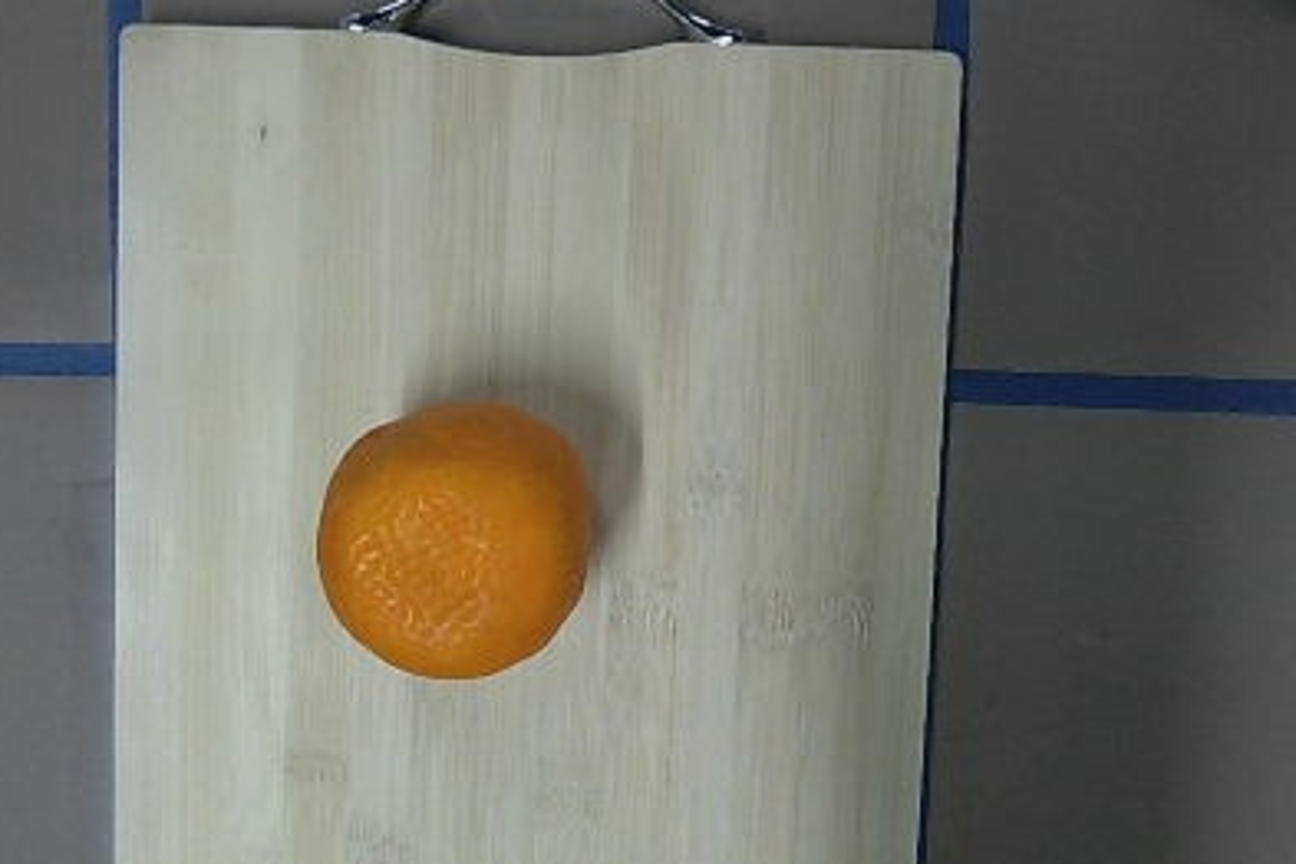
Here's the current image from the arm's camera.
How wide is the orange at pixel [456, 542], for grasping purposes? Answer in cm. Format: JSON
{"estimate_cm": 6.9}
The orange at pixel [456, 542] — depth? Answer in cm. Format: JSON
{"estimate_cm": 38.0}
